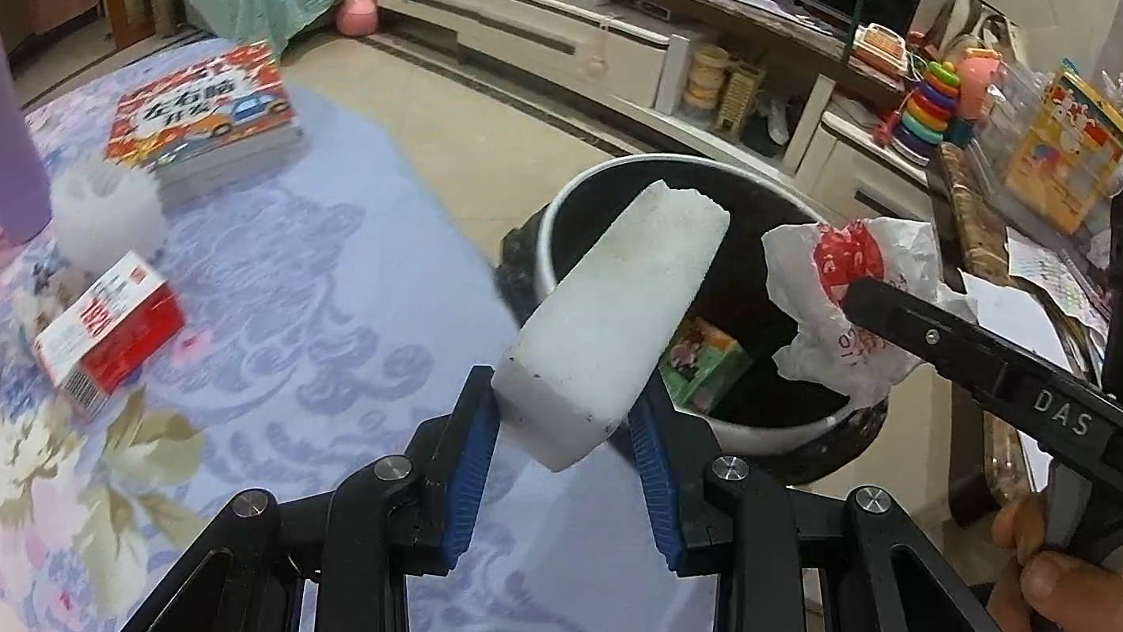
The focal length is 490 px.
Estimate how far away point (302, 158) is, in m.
0.304
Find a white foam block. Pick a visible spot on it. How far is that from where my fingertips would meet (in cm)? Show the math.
Where the fingertips would meet: pixel (557, 383), depth ≈ 13.1 cm
White foam block: pixel (615, 329), depth ≈ 10.3 cm
Forward = object depth - fingertip depth = 10.3 - 13.1 = -2.8 cm
Right of the fingertips ≈ 1.2 cm
Down from the fingertips ≈ -1.9 cm
Straight-line distance = sqrt(forward^2 + right^2 + down^2) = sqrt((-2.8)^2 + 1.2^2 + (-1.9)^2) = 3.6 cm
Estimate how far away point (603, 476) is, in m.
0.183
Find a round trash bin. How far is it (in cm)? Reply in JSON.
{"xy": [781, 432], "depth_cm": 17.6}
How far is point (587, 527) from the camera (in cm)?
16.8
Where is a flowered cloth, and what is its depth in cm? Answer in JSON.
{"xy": [306, 289], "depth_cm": 22.8}
